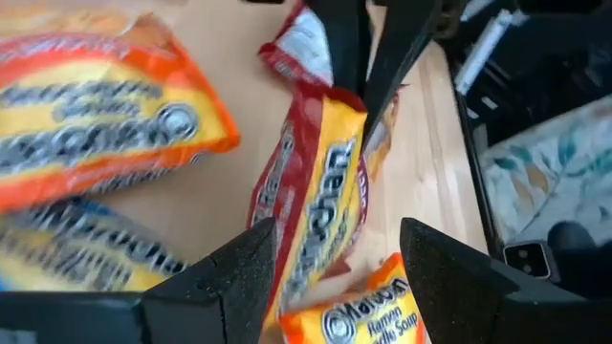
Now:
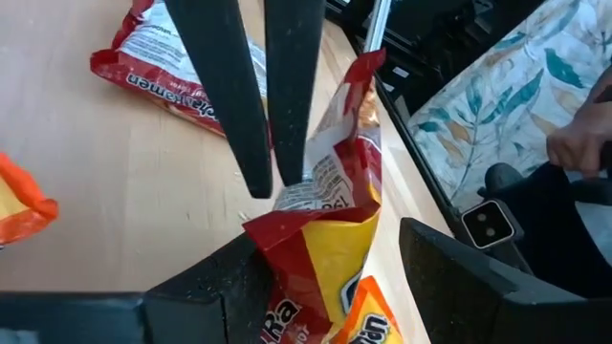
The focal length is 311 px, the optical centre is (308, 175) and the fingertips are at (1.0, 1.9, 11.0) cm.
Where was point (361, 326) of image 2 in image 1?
[388, 282]
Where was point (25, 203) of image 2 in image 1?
[226, 132]
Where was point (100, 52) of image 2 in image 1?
[266, 43]
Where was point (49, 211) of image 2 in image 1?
[234, 141]
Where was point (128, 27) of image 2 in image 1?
[285, 27]
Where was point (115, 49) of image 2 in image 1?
[274, 42]
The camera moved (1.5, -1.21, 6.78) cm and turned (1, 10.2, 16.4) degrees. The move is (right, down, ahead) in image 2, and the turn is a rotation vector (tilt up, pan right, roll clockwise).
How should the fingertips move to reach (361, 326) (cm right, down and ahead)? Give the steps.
In image 1: (388, 282)
Lens distortion: small
Corrected for the turn = (388, 282) rotated by (-1, -10.2, -16.4) degrees = (359, 266)
Disparity in y = 266 − 326 = -60 px
Pixels from centre = 266 − 175 = 91 px
Depth = (focal length × move down − pixels from centre × move ahead) ÷ disparity = (311 × (-1.21) − 91 × 6.78) ÷ (-60) = (-376.31 − 616.98) ÷ (-60) = -993.29 ÷ (-60) = 16.6 cm
Right of the camera = (x − centre x) × depth ÷ focal length = (361 − 308) × 16.6 ÷ 311 = 2.8 cm
Down from the camera = (y − centre y) × depth ÷ focal length = (326 − 175) × 16.6 ÷ 311 = 8.1 cm
Offset = (right, down, depth) − fingertips = (2.8, 8.1, 16.6) − (1.0, 1.9, 11.0) = (1.8, 6.2, 5.6) cm
Between the fingers? no
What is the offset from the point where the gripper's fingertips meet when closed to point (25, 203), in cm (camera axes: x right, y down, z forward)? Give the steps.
In image 1: (226, 132)
Lens distortion: small
Corrected for the turn = (226, 132) rotated by (-1, -10.2, -16.4) degrees = (155, 169)
Disparity in x = 155 − 25 = 130 px
Pixels from centre = 155 − 308 = -153 px
Depth = (focal length × move right − pixels from centre × move ahead) ÷ disparity = (311 × 1.5 − (-153) × 6.78) ÷ 130 = (466.5 − (-1037.34)) ÷ 130 = 1503.84 ÷ 130 = 11.6 cm
Right of the camera ≈ -10.7 cm
Down from the camera ≈ 1.1 cm
Offset = (right, down, depth) − fingertips = (-10.7, 1.1, 11.6) − (1.0, 1.9, 11.0) = (-11.7, -0.8, 0.6) cm
Between the fingers? no
